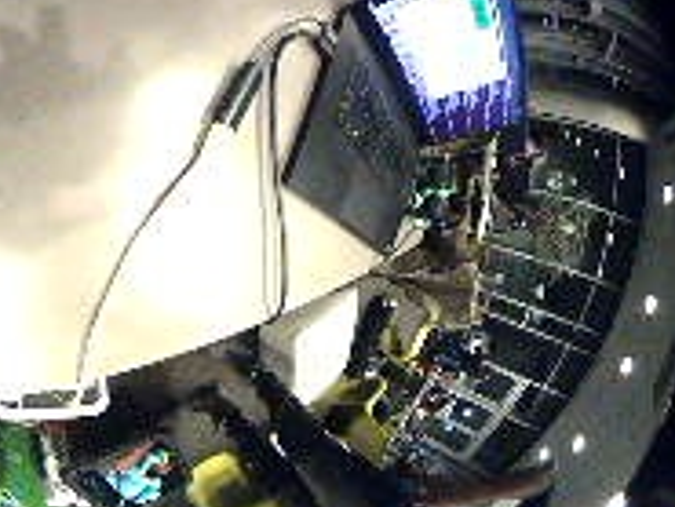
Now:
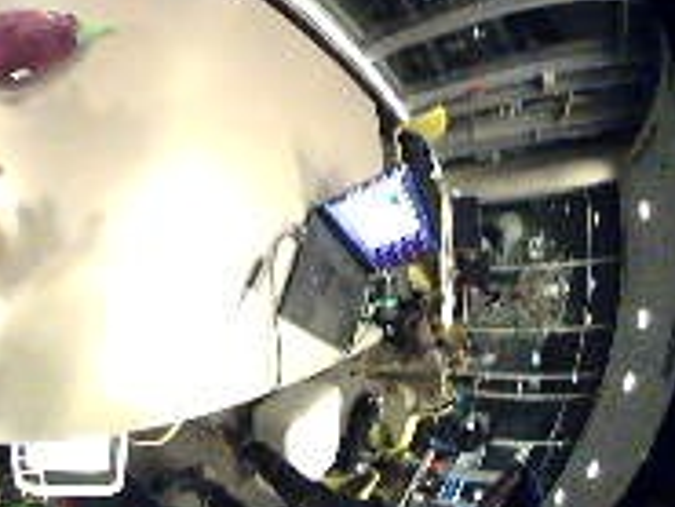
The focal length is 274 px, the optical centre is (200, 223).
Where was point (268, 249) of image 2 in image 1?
[264, 51]
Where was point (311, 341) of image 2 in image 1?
[336, 233]
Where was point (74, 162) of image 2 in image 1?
out of view
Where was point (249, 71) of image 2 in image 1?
out of view
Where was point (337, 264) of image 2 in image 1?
[383, 113]
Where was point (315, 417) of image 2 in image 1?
[328, 326]
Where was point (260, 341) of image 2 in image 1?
[247, 234]
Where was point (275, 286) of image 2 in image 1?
[277, 126]
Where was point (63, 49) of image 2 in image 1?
out of view
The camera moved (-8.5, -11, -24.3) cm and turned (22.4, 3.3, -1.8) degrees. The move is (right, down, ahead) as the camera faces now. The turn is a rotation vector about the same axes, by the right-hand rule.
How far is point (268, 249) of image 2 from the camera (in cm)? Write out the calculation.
Same point in image 1: (264, 51)
Lens distortion: too large to triangulate
Depth ≈ 51.6 cm
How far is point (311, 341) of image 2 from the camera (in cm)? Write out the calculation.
Same point in image 1: (336, 233)
Lens distortion: too large to triangulate
Depth ≈ 58.2 cm
